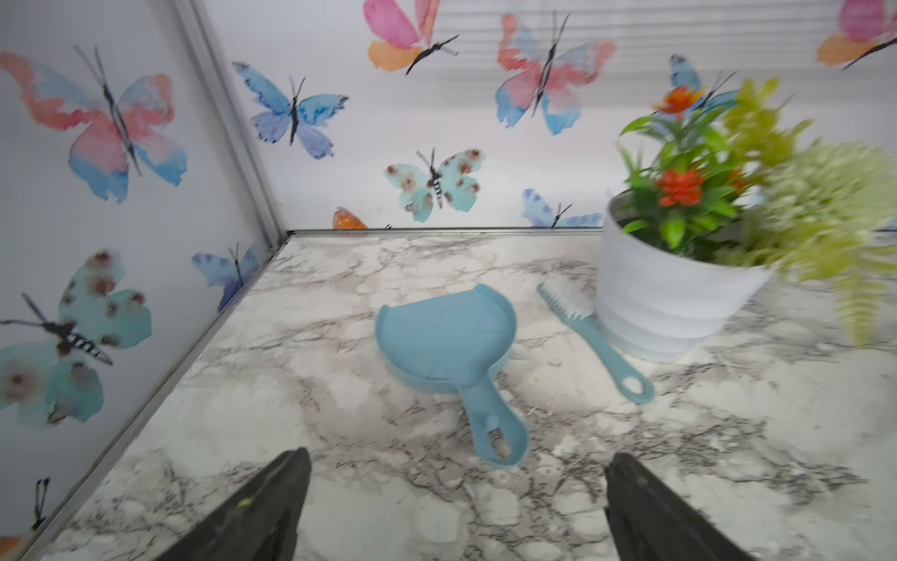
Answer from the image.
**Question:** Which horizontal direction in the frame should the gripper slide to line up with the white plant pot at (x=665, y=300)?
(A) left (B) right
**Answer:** B

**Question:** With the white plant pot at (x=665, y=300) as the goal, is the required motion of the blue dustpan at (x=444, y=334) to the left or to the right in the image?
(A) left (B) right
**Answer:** B

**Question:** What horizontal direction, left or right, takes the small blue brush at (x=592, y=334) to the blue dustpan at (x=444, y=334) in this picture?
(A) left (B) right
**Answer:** A

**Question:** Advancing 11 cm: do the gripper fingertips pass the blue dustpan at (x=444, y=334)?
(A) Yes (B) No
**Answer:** B

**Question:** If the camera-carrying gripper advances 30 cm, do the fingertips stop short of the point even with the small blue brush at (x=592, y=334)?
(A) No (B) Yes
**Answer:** A

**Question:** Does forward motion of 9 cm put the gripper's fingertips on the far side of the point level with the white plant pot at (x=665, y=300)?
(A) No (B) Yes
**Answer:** A

